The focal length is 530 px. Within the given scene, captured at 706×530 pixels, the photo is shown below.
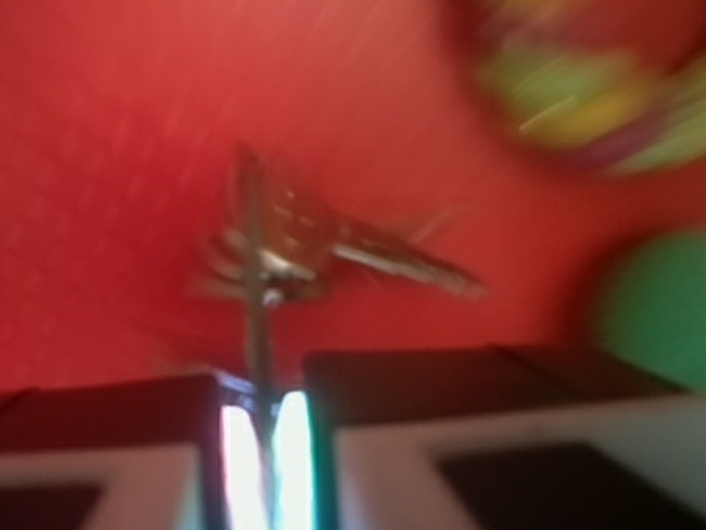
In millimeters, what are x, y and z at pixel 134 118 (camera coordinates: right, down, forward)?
(-42, -29, 96)

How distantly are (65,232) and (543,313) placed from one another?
10.7 centimetres

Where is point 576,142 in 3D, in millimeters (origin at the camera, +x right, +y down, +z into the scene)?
(45, -24, 109)

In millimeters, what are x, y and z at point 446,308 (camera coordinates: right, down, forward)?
(21, 10, 123)

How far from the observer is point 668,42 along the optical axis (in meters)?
0.105

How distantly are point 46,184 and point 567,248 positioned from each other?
112mm

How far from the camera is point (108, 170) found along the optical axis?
9.9 cm

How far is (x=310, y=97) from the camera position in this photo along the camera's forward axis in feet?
0.332

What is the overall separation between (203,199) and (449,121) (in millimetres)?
52

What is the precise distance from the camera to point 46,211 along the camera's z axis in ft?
0.327

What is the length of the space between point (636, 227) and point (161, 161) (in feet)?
0.340

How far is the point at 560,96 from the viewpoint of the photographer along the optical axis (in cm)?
10.4

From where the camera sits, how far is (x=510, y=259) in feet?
0.397

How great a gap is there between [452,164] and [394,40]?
0.091ft

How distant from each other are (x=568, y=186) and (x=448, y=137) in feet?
0.095

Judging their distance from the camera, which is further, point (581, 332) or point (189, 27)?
point (581, 332)

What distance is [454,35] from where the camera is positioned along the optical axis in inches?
4.02

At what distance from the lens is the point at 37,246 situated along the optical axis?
10.2 centimetres

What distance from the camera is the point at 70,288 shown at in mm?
106
